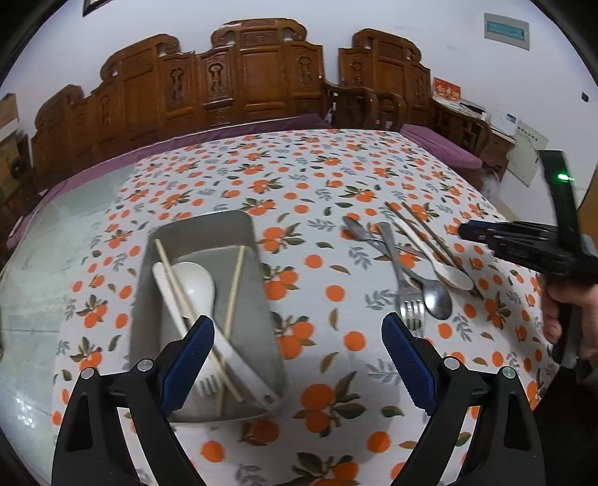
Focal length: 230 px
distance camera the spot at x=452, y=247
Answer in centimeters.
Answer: 29.2 centimeters.
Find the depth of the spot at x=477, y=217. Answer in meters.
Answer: 0.351 meters.
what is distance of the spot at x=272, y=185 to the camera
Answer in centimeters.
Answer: 38.7 centimeters.
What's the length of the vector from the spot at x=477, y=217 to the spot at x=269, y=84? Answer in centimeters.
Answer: 117.4 centimeters.
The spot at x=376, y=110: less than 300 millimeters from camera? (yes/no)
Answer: No.
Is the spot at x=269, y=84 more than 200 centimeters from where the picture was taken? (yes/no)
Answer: No.
